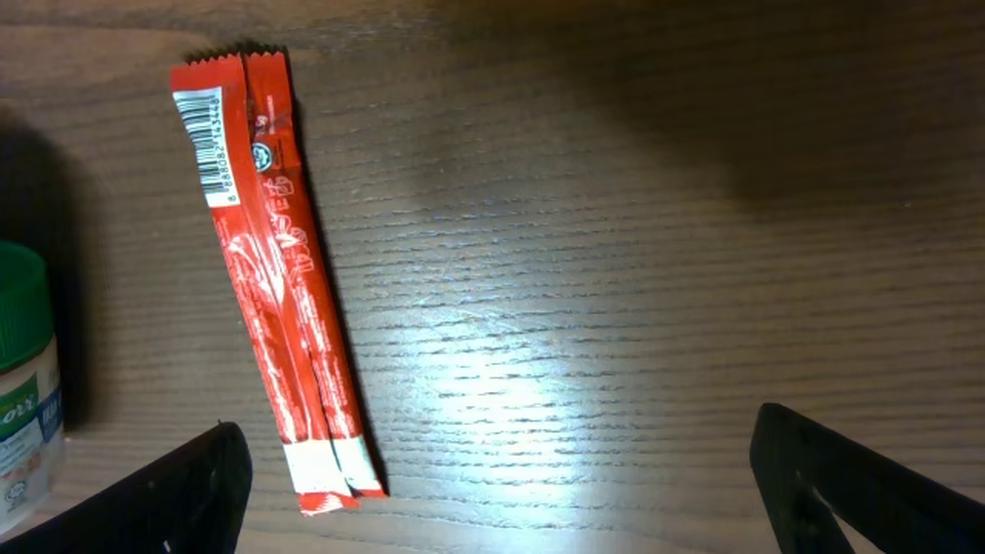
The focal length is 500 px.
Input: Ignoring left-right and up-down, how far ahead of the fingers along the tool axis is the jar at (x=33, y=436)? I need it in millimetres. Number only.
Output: 50
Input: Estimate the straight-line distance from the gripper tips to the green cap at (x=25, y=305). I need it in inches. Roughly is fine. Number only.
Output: 6
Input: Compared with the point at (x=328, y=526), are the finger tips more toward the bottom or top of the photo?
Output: top
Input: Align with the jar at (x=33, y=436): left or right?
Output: left
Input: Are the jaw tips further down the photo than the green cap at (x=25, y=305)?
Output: yes
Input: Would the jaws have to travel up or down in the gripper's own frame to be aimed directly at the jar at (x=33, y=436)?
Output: down
